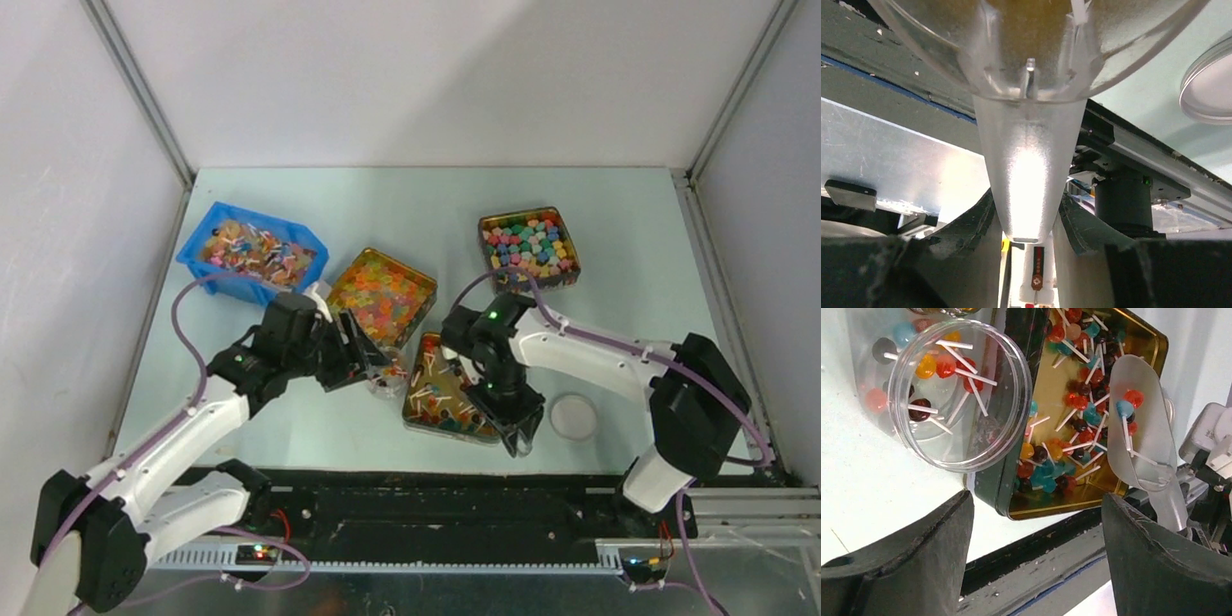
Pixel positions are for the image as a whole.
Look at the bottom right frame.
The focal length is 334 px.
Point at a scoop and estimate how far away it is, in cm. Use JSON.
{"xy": [1141, 427], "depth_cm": 26.5}
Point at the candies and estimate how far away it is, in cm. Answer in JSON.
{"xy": [1074, 396], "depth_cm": 32.3}
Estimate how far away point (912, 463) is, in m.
0.233
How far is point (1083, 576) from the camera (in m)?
0.450
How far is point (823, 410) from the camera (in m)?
0.185
